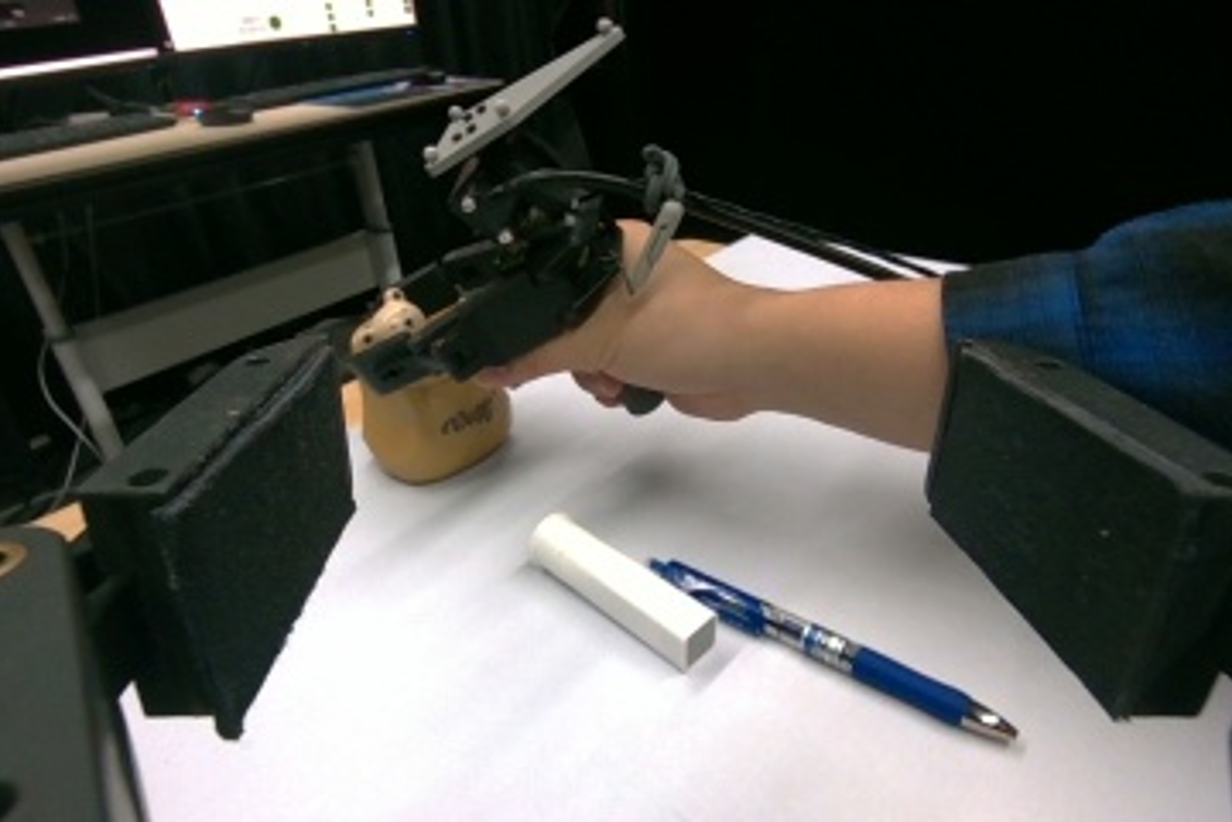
| the white glue stick max extent | 4 in. |
| the white glue stick aperture needed | 1 in. |
| the white glue stick camera distance | 11 in. |
